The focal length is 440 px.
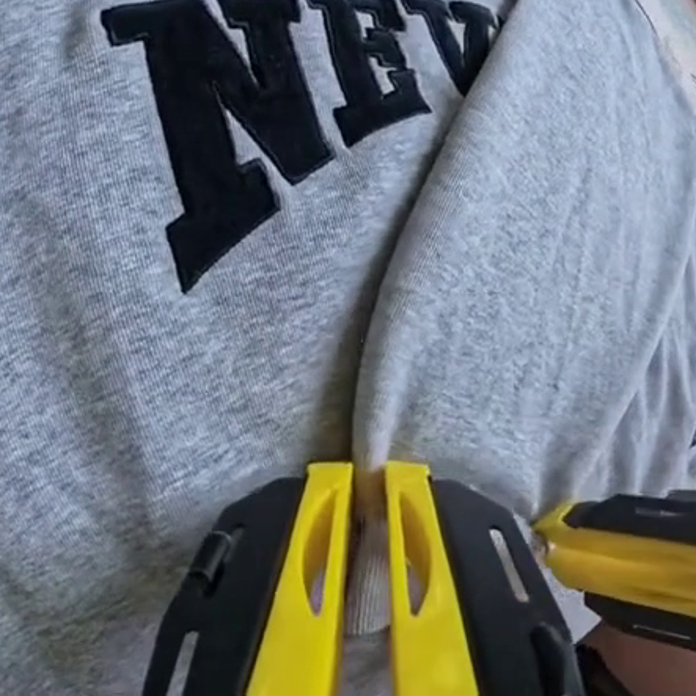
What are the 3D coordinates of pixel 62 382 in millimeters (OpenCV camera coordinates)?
(-118, 8, 162)

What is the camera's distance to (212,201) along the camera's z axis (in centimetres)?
18.9

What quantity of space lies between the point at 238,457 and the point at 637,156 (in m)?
0.408

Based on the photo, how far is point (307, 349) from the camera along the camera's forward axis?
0.674 feet

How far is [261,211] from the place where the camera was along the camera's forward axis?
19.8 cm

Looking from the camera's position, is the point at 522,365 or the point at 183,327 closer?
the point at 183,327

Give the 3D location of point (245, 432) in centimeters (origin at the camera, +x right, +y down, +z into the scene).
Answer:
(-4.6, 3.6, 19.2)

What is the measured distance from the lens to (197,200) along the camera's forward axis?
0.186 metres

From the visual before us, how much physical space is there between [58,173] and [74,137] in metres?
0.018

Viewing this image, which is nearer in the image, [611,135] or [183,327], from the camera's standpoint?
[183,327]

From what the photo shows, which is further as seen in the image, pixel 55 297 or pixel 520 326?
pixel 520 326

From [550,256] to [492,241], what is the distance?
5.3cm

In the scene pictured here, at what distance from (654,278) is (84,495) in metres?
0.440

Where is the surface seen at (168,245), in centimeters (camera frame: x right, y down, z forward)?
(-7.5, -4.6, 18.0)

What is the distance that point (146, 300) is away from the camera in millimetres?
175

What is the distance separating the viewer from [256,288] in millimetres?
196

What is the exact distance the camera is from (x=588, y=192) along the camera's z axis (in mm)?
295

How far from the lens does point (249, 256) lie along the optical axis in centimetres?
19.5

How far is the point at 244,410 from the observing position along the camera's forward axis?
19.2 cm

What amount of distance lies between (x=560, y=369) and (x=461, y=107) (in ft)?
0.607

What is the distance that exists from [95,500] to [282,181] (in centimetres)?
16.4
